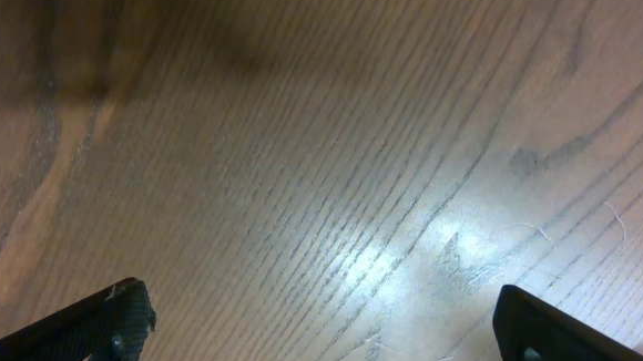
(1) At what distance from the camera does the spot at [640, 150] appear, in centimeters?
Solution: 20.0 cm.
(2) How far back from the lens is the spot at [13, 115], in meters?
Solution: The camera is 0.155 m from the spot at [13, 115].
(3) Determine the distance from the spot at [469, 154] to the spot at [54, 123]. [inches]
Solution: Roughly 7.8 in in a straight line.
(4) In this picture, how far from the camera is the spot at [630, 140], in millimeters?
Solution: 197 mm, roughly.
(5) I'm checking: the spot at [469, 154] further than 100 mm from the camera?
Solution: Yep
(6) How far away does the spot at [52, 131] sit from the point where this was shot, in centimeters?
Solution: About 15.9 cm from the camera.
